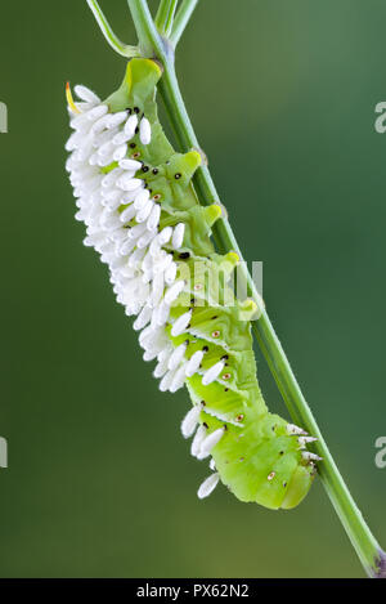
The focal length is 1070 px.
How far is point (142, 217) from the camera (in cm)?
14.4
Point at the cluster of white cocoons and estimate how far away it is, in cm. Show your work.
Location: (135, 247)
Edges: (81, 89), (212, 487)
Span in pixels = sqrt((212 - 81)^2 + (487 - 89)^2) = 419 px
Real span ≈ 5.7 cm
Depth = focal length * real span / span in pixels = 1070 * 5.7 / 419 = 14.6 cm
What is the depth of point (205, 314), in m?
0.150
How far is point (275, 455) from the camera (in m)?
0.146
